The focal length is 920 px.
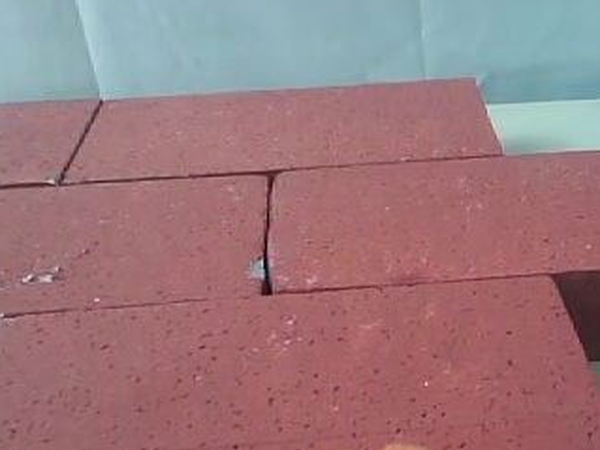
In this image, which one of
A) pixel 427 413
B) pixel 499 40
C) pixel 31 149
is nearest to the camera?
pixel 427 413

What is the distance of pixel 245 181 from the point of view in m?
0.491

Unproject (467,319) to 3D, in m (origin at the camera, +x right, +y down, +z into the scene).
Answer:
(0.067, 0.038, 0.368)

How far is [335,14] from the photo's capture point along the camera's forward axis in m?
0.708

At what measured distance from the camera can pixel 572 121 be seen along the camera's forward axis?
64.6 cm

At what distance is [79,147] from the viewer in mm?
546

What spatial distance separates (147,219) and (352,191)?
0.102 metres

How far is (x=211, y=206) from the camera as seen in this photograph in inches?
18.57

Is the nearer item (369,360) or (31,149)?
(369,360)

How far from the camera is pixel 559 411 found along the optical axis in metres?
0.315

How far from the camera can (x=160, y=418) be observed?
0.333 meters

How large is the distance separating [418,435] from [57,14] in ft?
1.686

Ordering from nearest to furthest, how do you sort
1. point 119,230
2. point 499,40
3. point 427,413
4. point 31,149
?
point 427,413 < point 119,230 < point 31,149 < point 499,40

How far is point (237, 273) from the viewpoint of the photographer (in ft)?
1.358

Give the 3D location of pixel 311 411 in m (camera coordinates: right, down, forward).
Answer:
(0.004, 0.066, 0.328)

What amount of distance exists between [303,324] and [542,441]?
0.112 m

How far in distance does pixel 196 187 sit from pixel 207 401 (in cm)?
17.3

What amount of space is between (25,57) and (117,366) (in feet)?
1.428

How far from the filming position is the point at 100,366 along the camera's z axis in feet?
1.195

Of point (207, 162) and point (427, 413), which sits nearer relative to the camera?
point (427, 413)

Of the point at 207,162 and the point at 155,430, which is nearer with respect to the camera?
the point at 155,430

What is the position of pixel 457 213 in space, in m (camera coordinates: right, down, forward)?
(0.076, -0.006, 0.442)
